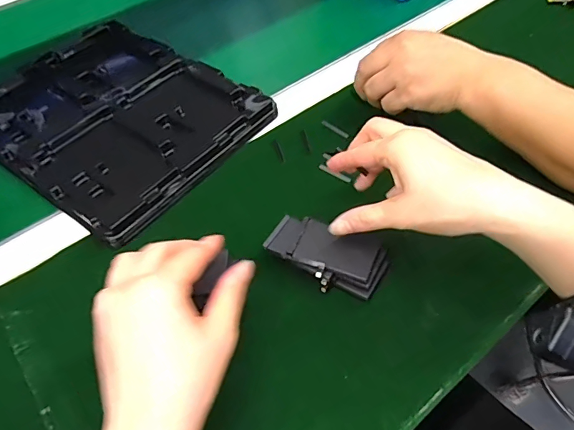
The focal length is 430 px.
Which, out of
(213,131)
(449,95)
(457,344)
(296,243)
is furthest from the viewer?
(213,131)

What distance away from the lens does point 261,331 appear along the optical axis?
0.318 metres

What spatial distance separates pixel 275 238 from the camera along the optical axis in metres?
0.354

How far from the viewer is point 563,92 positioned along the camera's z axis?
0.362m

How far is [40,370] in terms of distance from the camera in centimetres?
32.8

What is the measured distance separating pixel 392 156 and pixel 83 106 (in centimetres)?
35.5

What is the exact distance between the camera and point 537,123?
0.362 metres

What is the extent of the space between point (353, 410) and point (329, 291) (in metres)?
0.093

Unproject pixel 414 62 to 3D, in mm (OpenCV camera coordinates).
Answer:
(116, -136, 393)

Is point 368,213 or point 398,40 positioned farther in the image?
point 398,40

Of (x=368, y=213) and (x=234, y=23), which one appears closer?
(x=368, y=213)

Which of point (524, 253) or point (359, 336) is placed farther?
point (359, 336)

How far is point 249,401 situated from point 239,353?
0.035 metres

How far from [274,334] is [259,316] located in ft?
0.059

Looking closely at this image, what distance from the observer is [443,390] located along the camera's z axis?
28.9 centimetres

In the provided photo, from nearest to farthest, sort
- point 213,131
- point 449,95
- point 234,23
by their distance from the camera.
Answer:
point 449,95, point 213,131, point 234,23

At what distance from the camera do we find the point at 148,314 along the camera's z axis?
24.4 centimetres

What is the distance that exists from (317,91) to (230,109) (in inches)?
4.00

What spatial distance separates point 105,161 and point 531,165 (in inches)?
15.82

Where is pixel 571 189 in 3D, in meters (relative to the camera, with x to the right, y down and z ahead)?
(0.259, -0.023, 0.373)

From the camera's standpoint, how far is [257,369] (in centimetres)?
30.3

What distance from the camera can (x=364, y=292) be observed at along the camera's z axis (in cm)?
33.3

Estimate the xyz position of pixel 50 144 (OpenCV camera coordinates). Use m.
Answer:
(-0.226, -0.065, 0.453)
